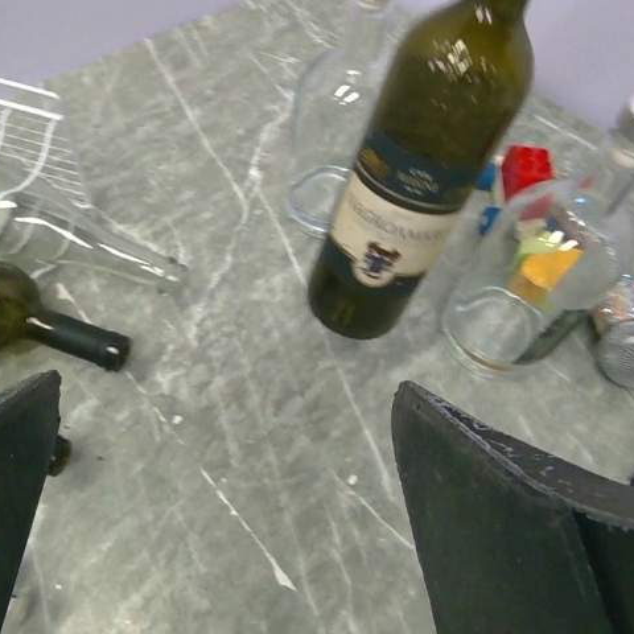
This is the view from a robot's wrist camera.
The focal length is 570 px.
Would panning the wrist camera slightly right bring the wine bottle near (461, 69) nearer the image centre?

yes

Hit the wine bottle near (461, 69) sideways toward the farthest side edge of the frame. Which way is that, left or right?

left

